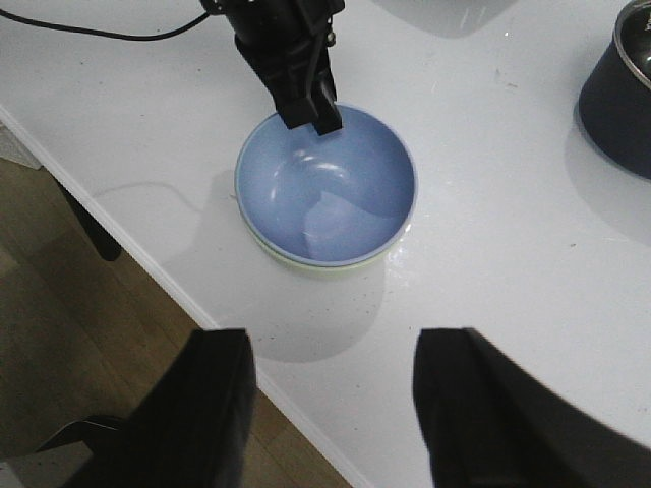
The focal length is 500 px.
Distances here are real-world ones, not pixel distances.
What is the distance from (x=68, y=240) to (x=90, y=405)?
0.41 meters

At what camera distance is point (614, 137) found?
1.536ft

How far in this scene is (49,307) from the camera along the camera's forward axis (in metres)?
1.14

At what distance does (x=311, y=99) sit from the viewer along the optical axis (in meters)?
0.34

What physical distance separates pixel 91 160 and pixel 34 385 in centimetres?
81.3

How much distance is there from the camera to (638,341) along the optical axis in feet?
1.30

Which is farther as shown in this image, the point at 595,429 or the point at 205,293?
the point at 205,293

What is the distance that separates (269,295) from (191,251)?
7.6cm

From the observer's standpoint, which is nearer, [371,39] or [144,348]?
[371,39]

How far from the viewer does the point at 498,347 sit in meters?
0.39

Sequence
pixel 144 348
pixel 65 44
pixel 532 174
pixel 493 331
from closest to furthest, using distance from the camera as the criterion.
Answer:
pixel 493 331 → pixel 532 174 → pixel 65 44 → pixel 144 348

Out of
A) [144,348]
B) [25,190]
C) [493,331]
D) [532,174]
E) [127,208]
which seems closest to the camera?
[493,331]

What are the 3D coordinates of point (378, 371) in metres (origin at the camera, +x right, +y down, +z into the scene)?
(0.042, 0.104, 0.373)

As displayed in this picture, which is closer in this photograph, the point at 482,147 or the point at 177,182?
the point at 177,182

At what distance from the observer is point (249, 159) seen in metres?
0.38

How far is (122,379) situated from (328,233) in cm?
84.6

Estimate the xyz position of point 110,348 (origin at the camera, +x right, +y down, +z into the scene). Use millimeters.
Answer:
(-462, 253, 1100)

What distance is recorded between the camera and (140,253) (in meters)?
0.41

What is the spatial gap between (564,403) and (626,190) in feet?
1.51

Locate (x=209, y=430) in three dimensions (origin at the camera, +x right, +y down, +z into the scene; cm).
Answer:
(-1.8, 3.1, 7.9)

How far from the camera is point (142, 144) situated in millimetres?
466

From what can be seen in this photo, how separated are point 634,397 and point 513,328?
0.314 feet

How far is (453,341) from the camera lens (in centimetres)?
10.5
